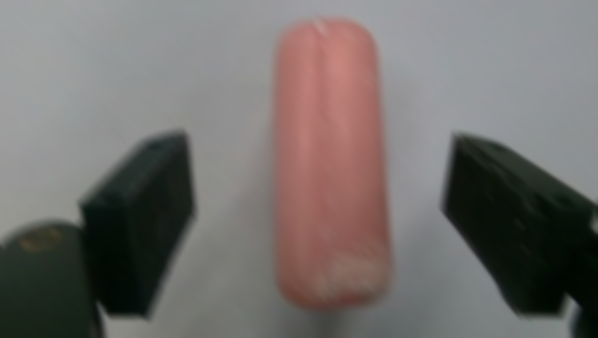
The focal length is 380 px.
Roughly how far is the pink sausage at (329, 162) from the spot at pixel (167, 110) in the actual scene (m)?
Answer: 0.086 metres.
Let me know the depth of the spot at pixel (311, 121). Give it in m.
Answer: 0.098 metres.
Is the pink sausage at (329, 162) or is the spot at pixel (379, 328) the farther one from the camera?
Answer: The spot at pixel (379, 328).
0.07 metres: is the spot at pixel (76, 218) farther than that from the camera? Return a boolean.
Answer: True
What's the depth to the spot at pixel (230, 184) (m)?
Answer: 0.147 metres.
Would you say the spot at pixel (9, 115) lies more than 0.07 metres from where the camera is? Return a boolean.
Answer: True
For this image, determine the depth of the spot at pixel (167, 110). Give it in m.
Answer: 0.153 metres.
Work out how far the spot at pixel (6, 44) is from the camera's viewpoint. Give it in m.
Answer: 0.155 metres.
